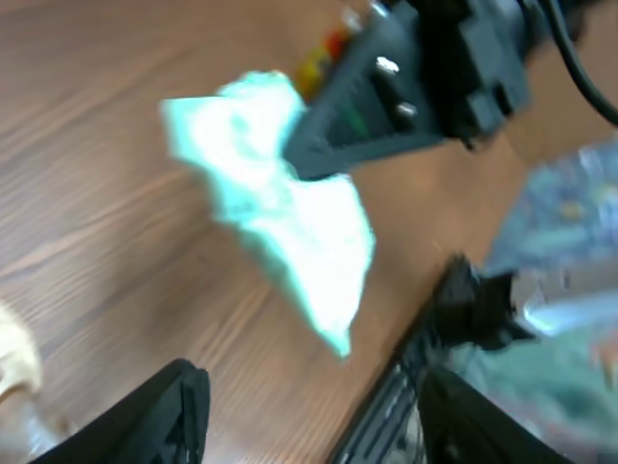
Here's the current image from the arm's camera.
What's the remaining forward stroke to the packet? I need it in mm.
78 millimeters

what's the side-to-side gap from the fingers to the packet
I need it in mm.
Left: 10 millimeters

